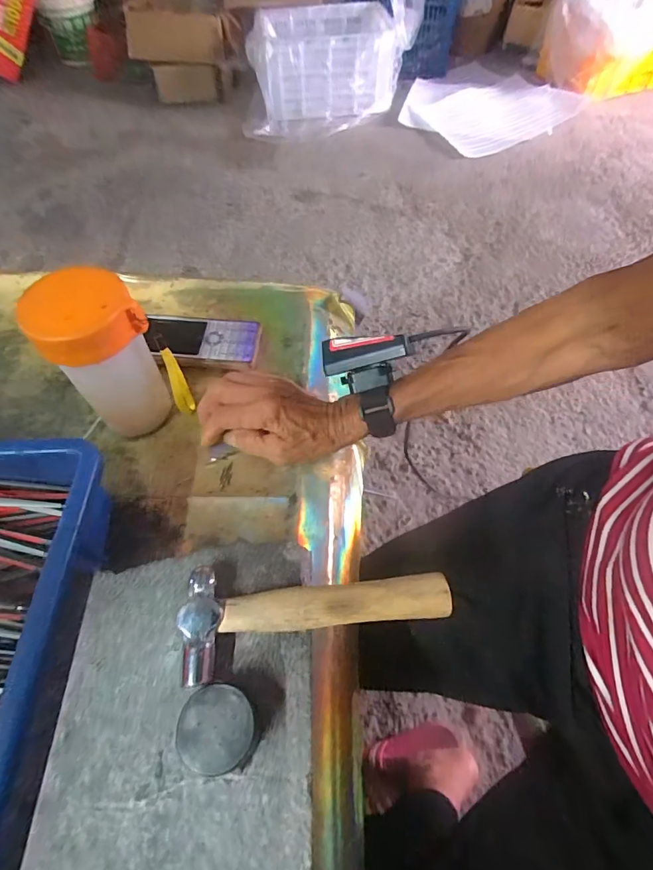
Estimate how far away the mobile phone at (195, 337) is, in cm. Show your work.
Opposite edges: (144, 337), (258, 344)
Physical size across the line of sight ≈ 11.1 cm
Size in pixels = sqrt((258 - 144)^2 + (344 - 337)^2) = 114 px
Focal length ≈ 450 px
Depth = focal length * physical size / size in pixels = 450 * 11.1 / 114 = 43.8 cm
